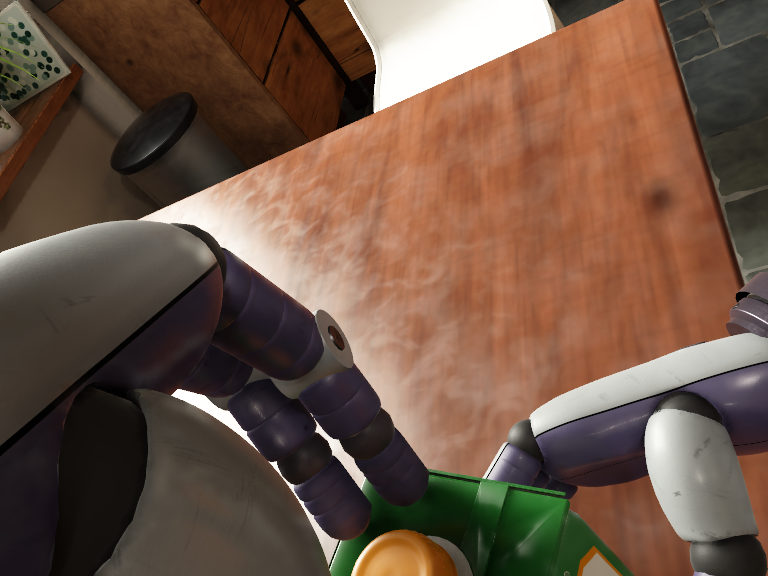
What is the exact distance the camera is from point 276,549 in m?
0.086

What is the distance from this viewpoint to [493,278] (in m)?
0.554

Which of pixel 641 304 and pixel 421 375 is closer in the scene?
pixel 641 304

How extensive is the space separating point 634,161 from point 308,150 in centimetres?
42.4

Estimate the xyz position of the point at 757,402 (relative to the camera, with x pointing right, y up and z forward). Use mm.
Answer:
(139, -43, 258)

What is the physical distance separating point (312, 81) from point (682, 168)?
1.817 metres

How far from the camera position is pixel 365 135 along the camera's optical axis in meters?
0.798

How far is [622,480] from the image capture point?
0.316m

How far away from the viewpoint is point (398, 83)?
1.308m

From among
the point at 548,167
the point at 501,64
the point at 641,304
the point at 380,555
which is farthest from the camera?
the point at 501,64

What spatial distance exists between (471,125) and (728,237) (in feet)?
0.991

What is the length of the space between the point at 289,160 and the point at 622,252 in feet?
1.575

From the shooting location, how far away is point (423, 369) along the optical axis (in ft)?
1.756

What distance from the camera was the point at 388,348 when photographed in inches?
22.42

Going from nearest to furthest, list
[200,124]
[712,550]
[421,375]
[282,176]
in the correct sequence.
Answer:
[712,550], [421,375], [282,176], [200,124]

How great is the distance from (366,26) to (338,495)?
4.305ft

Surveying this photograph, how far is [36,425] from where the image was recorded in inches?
2.74

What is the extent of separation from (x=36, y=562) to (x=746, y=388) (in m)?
0.256

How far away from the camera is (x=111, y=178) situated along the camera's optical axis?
6.515ft

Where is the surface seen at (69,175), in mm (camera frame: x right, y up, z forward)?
(-841, 301, 1860)

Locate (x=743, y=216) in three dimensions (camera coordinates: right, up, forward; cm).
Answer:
(70.4, 14.0, 136.2)

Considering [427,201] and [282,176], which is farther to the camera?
[282,176]

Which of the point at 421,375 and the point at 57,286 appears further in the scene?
the point at 421,375
